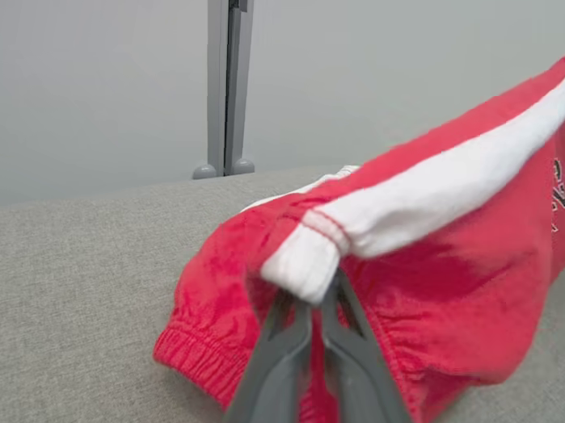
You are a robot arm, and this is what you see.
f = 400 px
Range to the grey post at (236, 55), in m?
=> 0.596 metres.
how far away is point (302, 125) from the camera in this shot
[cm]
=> 70.7 centimetres.
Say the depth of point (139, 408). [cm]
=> 17.4 centimetres.
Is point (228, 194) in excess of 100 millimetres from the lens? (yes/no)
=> Yes.
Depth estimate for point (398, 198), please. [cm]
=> 9.8 centimetres.
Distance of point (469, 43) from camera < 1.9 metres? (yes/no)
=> Yes.
